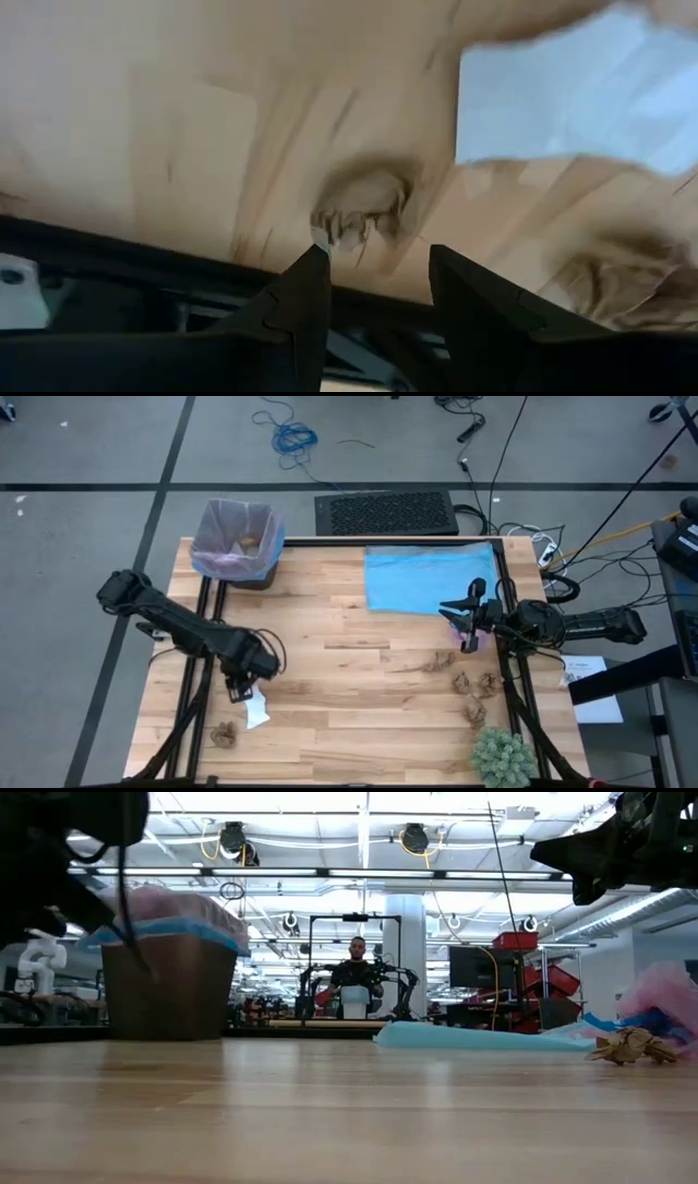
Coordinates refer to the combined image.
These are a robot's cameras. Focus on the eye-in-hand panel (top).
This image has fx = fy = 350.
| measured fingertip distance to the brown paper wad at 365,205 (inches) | 2 |
